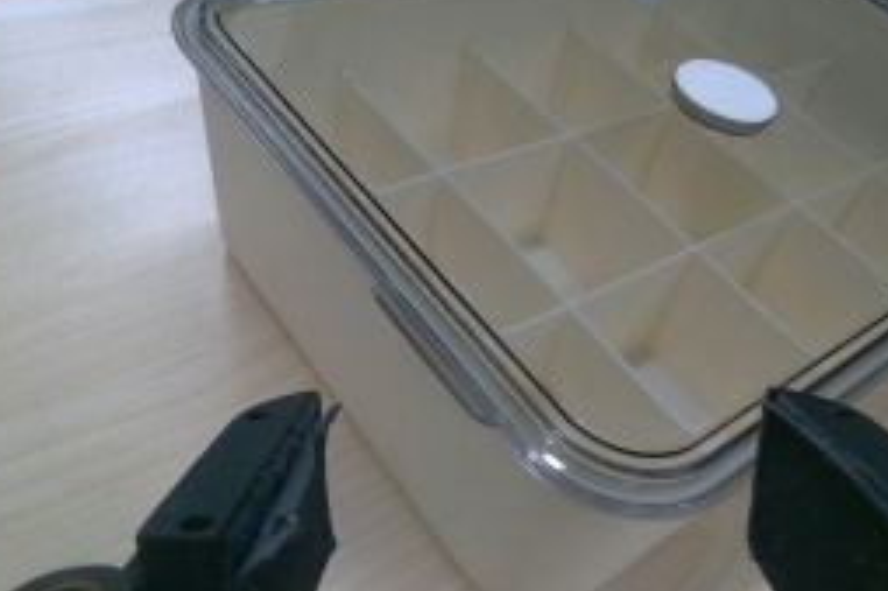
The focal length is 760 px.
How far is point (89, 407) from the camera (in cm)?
22.1
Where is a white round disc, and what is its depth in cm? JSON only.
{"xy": [725, 92], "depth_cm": 24.7}
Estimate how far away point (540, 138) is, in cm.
28.0
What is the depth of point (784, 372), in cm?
23.0
